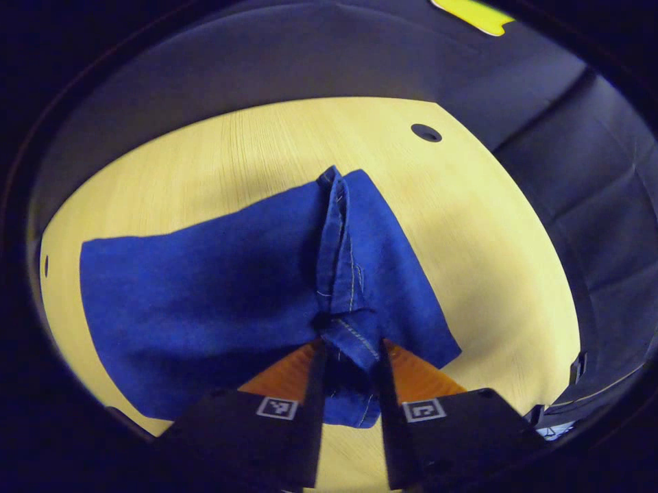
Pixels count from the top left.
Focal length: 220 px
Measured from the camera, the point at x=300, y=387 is 7.4 cm away.
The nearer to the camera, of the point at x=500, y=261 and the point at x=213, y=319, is the point at x=213, y=319.
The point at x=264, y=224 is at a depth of 16.5 cm.
